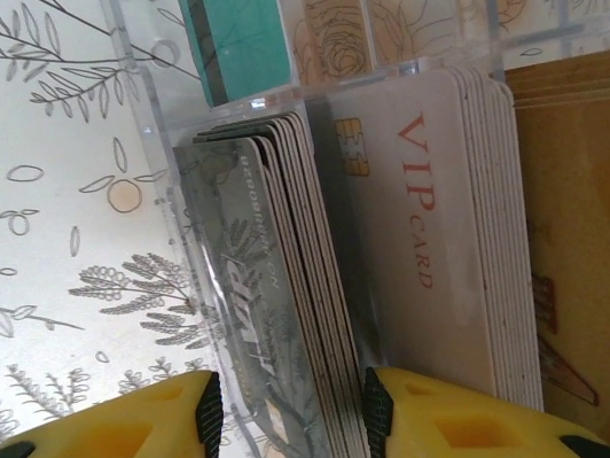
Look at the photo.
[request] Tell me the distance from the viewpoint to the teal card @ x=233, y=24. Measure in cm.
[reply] 12.3cm
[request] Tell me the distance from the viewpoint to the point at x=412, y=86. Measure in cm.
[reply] 7.2cm
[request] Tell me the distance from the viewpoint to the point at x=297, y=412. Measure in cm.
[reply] 9.5cm
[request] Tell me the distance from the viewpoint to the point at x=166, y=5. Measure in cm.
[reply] 11.7cm
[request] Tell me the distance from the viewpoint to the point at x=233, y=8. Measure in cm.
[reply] 12.2cm
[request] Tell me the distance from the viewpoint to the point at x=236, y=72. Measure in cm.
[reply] 12.6cm
